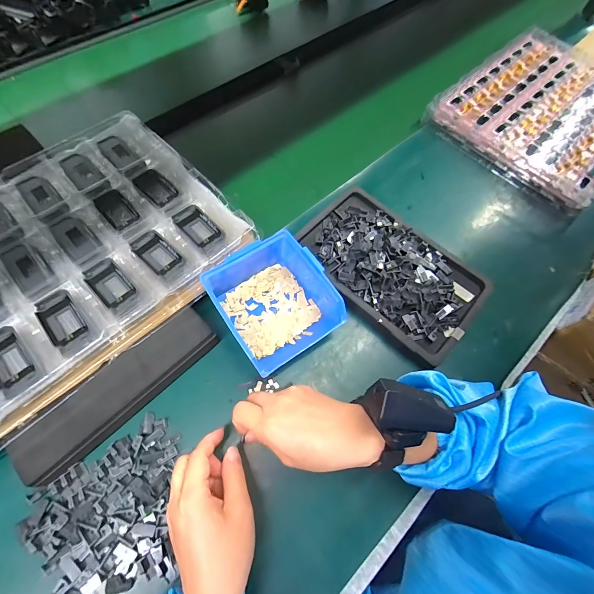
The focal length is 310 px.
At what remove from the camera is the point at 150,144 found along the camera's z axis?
0.439m

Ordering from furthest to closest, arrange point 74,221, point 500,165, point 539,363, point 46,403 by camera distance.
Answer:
point 500,165 → point 539,363 → point 74,221 → point 46,403

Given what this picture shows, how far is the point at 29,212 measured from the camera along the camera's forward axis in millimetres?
394

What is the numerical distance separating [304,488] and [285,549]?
0.181 feet

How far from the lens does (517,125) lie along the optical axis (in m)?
0.546

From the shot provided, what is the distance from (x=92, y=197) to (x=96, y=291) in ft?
0.497

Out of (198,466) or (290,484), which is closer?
(198,466)

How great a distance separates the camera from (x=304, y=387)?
1.021 ft

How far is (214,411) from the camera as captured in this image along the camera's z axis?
356mm

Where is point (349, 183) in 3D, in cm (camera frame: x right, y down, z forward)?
(8.3, -18.1, 50.3)

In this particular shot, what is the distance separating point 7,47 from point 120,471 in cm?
82.3

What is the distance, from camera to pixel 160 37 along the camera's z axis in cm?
75.1

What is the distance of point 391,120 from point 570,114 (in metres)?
0.696

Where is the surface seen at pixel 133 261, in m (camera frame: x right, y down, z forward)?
(-0.190, -0.041, 0.362)

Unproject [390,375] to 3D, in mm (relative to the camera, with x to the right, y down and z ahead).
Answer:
(113, 95, 383)

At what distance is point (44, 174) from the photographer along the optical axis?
417 millimetres

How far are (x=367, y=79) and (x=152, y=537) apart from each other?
4.386ft

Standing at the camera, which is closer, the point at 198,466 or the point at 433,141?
the point at 198,466

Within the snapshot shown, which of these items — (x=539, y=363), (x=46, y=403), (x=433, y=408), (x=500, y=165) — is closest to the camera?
(x=433, y=408)

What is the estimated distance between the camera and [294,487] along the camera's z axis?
0.333m

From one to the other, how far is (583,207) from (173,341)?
24.42 inches

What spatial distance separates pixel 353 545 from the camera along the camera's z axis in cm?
31.2

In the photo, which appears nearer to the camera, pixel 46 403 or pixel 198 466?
pixel 198 466
